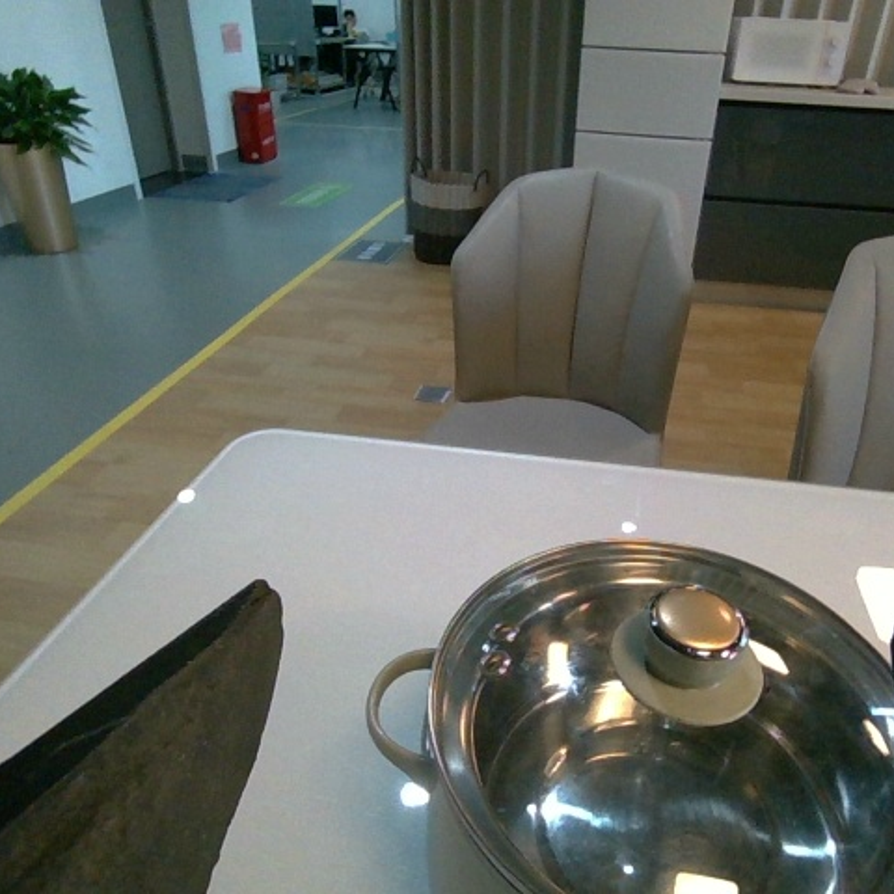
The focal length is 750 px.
How much must you move, and which ways, to put your fingers on the pot located at (x=585, y=745)?
a: 0.033 m right, 0.293 m up, 0.214 m forward b: 0.033 m right, 0.293 m down, 0.214 m forward c: 0.033 m left, 0.293 m down, 0.214 m forward d: 0.033 m left, 0.293 m up, 0.214 m forward
b
